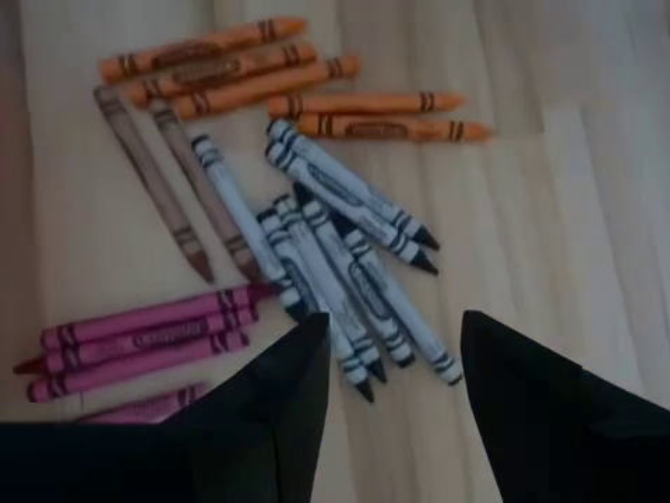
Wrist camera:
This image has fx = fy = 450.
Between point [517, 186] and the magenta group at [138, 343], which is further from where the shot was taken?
Point [517, 186]
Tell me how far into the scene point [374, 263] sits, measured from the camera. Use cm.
Around 19.3 centimeters
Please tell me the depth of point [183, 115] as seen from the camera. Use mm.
Around 193 millimeters
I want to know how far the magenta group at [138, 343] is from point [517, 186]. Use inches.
Around 7.1 inches
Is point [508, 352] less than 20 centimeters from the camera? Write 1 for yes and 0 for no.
1
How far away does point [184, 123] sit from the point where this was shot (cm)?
Around 19.7 centimeters
